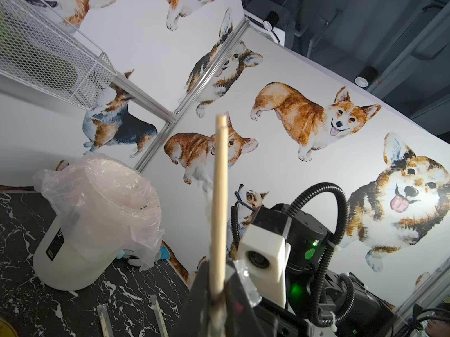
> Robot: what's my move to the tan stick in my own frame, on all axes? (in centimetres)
0 cm to the left, 1 cm up, 1 cm back.
